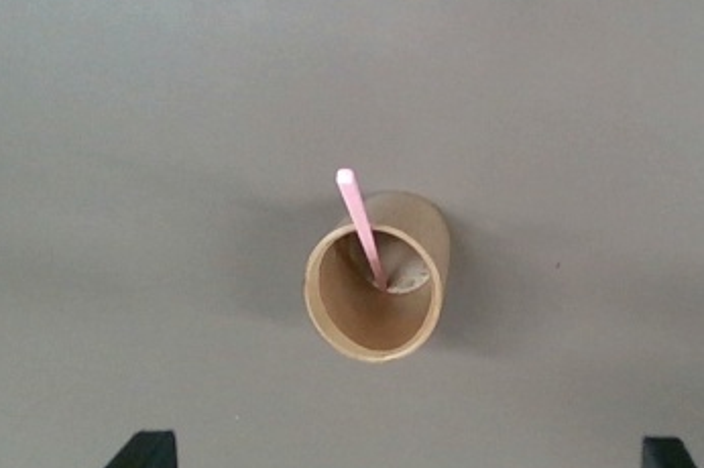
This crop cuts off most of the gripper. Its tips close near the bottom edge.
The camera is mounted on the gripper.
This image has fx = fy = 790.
Input: Please say whether the tan cup lies to the right of the robot's hand. (Y/N)
Output: N
Input: Operator check: the short thin pale pink chopstick left or right of TCP?
Output: Left
Input: From where this photo was taken, how far away is the short thin pale pink chopstick? No need to be exact.
Output: ~36 centimetres
Input: Give the up/down error between the gripper's forward axis and the short thin pale pink chopstick, measured in the wrist camera view. No need to be exact.
Output: Up: 3 centimetres
Input: How far ahead, along the approach direction, is the tan cup from the gripper fingers? No need to be exact.
Output: ~33 centimetres
